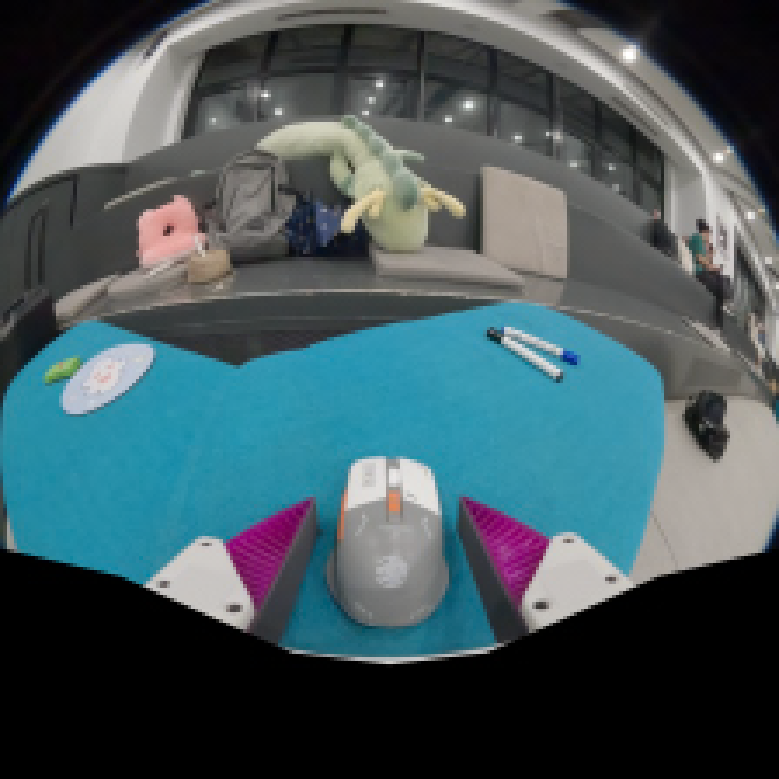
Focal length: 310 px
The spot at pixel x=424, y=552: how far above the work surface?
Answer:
38 mm
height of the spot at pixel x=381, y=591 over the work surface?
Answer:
34 mm
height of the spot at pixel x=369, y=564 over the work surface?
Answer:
39 mm
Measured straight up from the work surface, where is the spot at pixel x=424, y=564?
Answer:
36 mm
